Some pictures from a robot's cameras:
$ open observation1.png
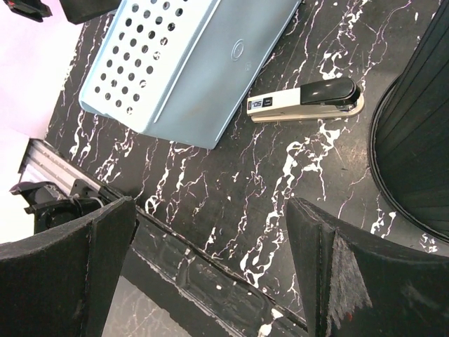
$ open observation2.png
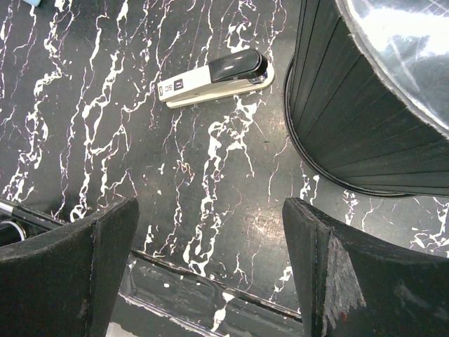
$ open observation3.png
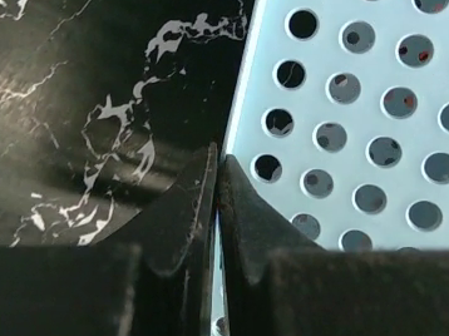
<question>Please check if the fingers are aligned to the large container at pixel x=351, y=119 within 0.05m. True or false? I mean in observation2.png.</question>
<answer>False</answer>
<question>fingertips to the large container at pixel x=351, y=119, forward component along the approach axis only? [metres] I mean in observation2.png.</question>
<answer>About 0.015m</answer>
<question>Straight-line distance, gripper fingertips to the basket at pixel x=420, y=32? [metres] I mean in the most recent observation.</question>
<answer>About 0.068m</answer>
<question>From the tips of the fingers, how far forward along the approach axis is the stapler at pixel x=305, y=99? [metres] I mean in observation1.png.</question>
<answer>About 0.197m</answer>
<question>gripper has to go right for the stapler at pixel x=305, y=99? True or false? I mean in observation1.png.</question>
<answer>True</answer>
